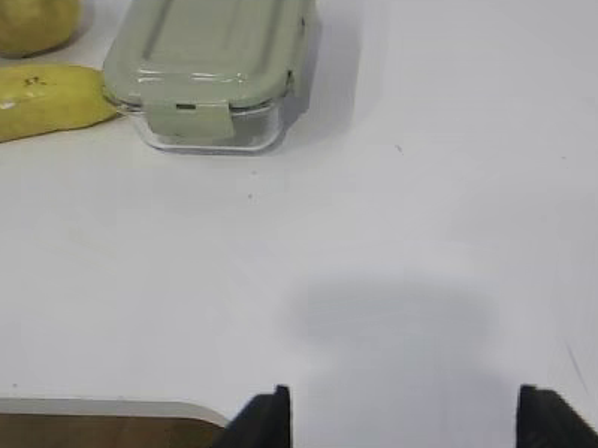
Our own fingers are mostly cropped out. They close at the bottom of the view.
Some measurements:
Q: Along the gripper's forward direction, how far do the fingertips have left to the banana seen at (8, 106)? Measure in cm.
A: 33.6 centimeters
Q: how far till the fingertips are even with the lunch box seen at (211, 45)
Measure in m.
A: 0.315 meters
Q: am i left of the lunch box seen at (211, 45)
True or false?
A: false
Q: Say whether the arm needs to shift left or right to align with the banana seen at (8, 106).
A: left
